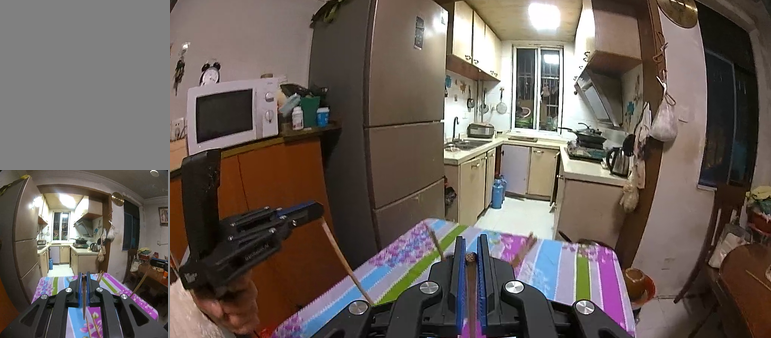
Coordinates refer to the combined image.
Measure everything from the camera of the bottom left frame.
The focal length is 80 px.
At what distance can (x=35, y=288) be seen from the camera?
857mm

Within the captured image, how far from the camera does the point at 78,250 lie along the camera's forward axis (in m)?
1.937

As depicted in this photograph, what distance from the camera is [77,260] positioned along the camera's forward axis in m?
1.733

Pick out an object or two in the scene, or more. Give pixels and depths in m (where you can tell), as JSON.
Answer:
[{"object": "worktop", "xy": [116, 289], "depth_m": 0.593}, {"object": "thin wooden chopstick", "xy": [84, 300]}]

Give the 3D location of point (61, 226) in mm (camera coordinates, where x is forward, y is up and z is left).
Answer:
(3295, 1237, 997)

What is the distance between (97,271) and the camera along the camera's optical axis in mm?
1915

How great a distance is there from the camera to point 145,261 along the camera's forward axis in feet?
5.367

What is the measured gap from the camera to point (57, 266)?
2.853 metres

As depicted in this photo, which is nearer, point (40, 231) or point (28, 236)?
point (28, 236)

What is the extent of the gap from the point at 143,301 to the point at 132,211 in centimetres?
217.2

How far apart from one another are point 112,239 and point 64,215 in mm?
2666

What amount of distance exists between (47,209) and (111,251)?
2519mm

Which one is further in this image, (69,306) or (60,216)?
(60,216)

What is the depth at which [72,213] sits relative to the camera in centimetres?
318.7

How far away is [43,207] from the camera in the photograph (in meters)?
1.821

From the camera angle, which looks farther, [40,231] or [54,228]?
[54,228]

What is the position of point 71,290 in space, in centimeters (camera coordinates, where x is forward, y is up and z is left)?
(7.8, -3.9, 1.4)

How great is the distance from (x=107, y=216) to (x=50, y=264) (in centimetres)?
224.5
